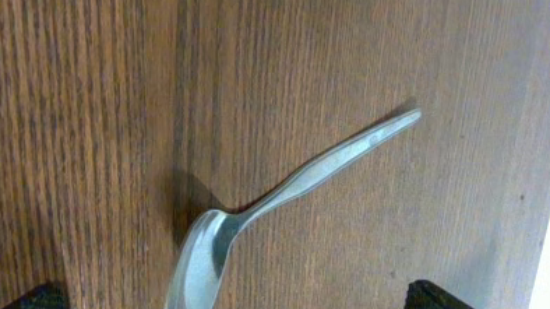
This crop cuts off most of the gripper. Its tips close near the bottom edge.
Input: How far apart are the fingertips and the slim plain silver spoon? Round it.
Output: I'd put it at 3 cm.
